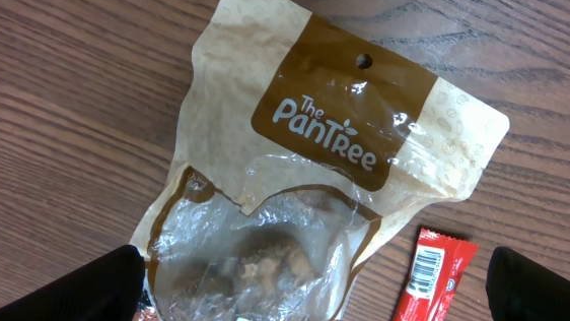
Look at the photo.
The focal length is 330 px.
Query: The printed barcode at (428, 259) — depth? Roughly is fine.
Result: ~19 cm.
Query: Is the width of the printed barcode at (428, 259) above 3 cm?
Result: Nope.
Query: Depth of the tan PanTree snack bag from the viewer? Roughly is fine.
Result: ~15 cm.
